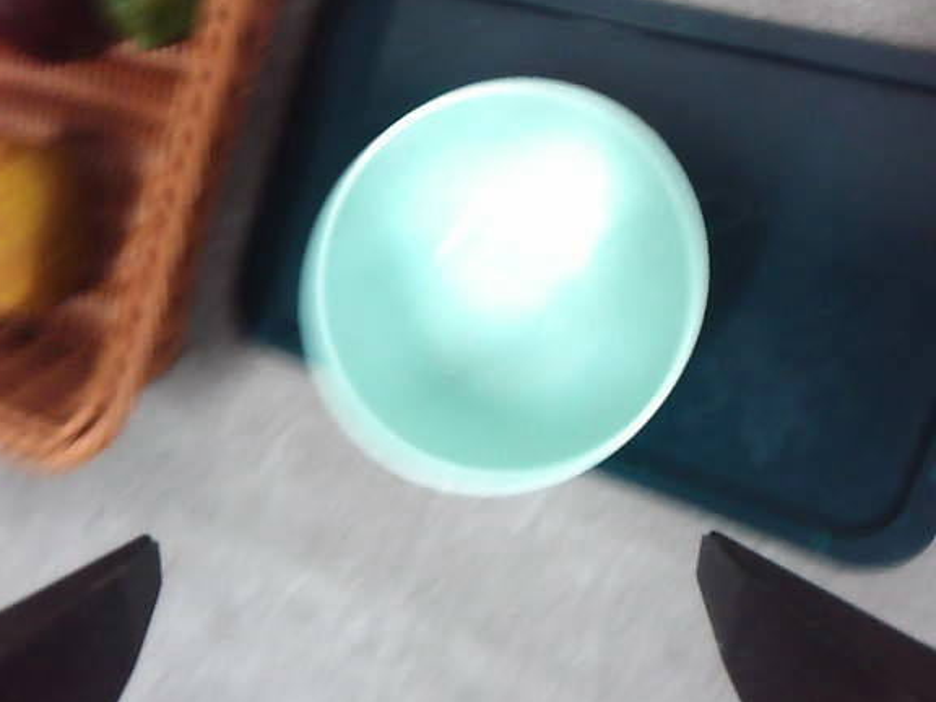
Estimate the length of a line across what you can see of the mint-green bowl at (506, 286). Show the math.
Physical size ≈ 12.0 cm
Opposite edges: (366, 149), (643, 426)
Apparent size = √((643 - 366)² + (426 - 149)²) = 392 px
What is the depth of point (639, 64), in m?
0.263
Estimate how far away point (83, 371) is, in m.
0.303
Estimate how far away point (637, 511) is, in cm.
26.6
